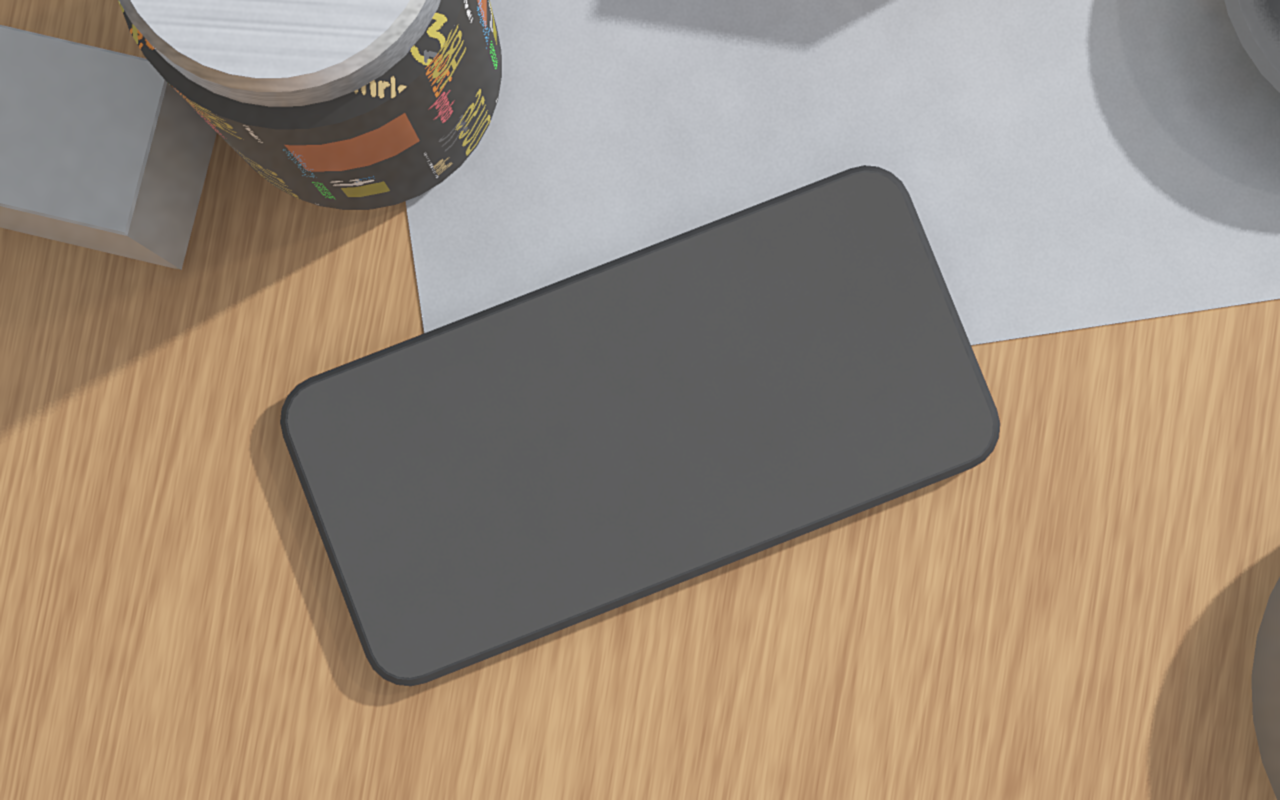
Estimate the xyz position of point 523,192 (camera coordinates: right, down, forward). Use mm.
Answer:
(-27, -48, 450)

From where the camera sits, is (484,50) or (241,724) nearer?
(484,50)

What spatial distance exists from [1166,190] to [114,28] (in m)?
0.247

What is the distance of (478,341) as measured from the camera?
439 mm

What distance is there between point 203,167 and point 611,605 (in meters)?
0.137

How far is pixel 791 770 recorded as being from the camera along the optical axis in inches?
17.32

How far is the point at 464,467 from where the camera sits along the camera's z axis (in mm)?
437

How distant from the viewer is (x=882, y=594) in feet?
1.454

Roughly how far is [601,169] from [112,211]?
112 mm

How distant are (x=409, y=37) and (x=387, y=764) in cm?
17.4

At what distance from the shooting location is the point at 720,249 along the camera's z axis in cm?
44.1

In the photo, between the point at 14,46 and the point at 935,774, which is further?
the point at 935,774

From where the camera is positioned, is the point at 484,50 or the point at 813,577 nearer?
the point at 484,50

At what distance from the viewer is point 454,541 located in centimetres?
43.5

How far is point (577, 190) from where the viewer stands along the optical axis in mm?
450

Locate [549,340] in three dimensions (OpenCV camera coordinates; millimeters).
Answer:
(-20, -13, 439)

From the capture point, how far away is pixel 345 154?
1.266 feet
